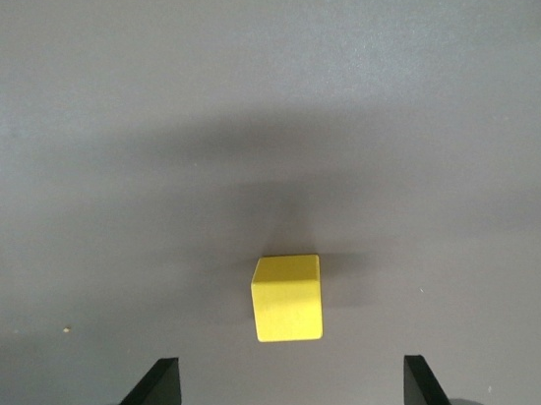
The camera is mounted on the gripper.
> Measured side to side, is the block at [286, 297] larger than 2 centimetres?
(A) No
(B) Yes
(B) Yes
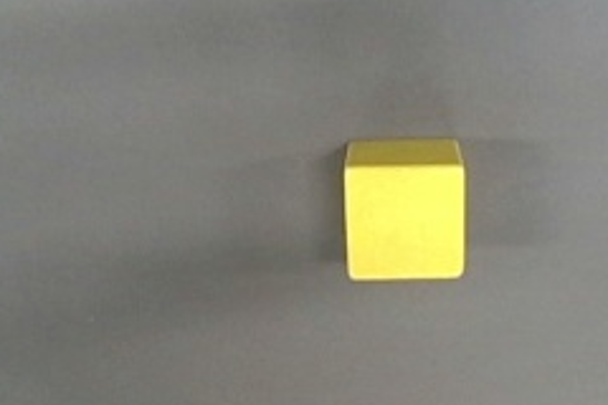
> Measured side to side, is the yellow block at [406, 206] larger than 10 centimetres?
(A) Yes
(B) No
(B) No
